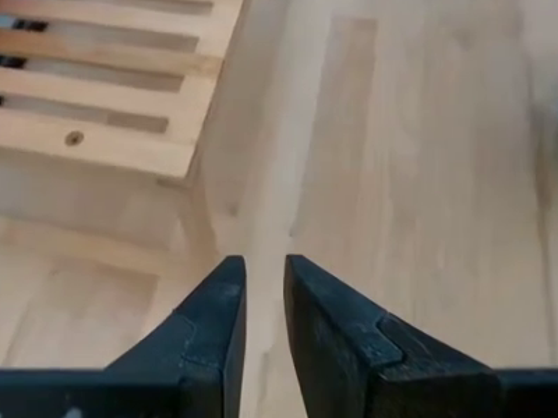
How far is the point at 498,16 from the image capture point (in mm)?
481

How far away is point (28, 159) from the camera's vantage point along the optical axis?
20.0cm

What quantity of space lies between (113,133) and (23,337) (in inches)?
8.20

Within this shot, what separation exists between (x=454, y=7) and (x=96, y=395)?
21.30 inches

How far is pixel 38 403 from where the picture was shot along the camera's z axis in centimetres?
3.3

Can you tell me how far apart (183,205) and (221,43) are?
8.5 cm

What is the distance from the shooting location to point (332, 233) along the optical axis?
36.4 cm

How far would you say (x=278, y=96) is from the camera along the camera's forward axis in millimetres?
424

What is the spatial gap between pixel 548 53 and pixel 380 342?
0.493m

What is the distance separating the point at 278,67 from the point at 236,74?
42 millimetres

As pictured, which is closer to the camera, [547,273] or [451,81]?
[547,273]

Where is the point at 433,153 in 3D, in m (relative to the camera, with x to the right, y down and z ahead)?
(0.131, -0.048, 0.402)

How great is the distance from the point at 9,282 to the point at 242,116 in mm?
240

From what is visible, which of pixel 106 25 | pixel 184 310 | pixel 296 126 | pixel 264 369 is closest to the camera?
pixel 184 310

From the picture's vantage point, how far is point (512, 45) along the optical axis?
1.518ft

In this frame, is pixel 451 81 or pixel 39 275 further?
pixel 451 81

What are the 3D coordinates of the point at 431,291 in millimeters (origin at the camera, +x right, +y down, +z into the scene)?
(110, 61, 345)

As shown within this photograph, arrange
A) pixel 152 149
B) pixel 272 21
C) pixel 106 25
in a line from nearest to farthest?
1. pixel 152 149
2. pixel 106 25
3. pixel 272 21

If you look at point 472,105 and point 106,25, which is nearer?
point 106,25

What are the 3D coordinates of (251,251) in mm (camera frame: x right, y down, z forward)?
(-22, 33, 354)

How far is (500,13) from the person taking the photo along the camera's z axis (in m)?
0.483

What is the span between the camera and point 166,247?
0.352m

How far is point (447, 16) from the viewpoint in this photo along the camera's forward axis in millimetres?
479
